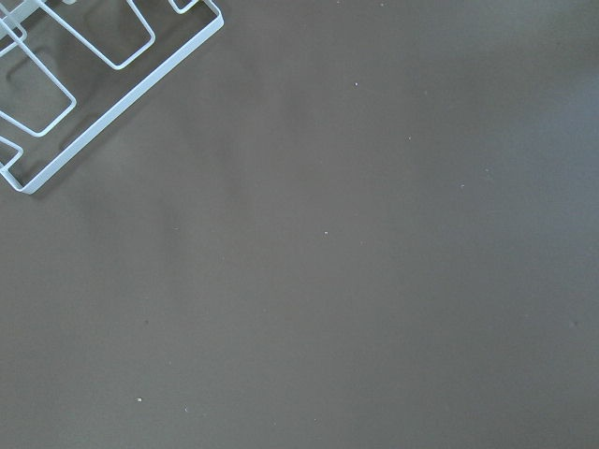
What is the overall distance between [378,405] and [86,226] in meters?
0.294

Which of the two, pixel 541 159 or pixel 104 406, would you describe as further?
pixel 541 159

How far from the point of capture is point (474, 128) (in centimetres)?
39.3

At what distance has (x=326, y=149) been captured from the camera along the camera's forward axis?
390 mm

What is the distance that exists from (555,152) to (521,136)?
3.3cm

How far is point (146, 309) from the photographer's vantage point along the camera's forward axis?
14.69 inches

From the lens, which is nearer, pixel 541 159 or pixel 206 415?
pixel 206 415

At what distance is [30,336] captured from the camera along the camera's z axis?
1.215ft

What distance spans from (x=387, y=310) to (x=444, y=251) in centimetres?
7.1

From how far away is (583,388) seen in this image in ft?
1.201

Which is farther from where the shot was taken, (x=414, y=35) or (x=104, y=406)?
(x=414, y=35)

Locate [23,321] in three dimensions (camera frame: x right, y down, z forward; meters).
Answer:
(-0.237, 0.082, 0.372)

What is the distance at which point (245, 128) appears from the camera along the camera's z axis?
392 millimetres

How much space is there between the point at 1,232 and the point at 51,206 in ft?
0.159

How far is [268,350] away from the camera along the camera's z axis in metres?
0.369

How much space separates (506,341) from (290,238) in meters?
0.205

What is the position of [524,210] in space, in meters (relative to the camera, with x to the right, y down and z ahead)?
(0.199, -0.014, 0.385)

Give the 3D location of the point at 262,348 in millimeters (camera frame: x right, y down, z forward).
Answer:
(-31, 104, 369)

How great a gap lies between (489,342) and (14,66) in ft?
1.602

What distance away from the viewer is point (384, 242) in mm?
380

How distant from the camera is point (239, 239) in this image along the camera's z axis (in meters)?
0.380
